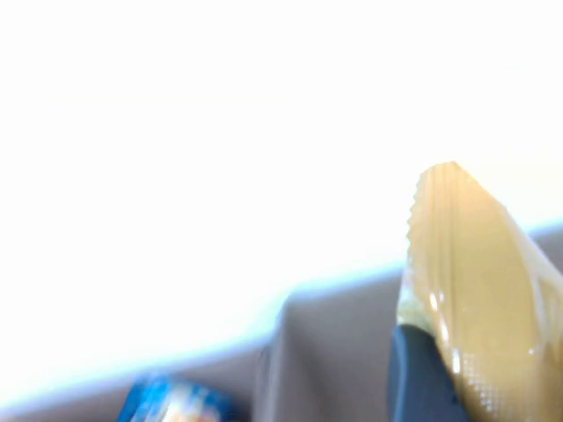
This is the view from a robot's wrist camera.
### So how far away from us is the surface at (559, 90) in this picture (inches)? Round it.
That's 14 inches.

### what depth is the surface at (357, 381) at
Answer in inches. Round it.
Estimated at 14 inches.

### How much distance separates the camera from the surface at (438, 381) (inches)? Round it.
Maybe 4 inches.

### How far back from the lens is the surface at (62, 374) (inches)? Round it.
The depth is 17 inches.

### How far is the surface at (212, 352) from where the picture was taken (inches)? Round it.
Close to 16 inches.

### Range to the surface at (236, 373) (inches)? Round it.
About 15 inches.

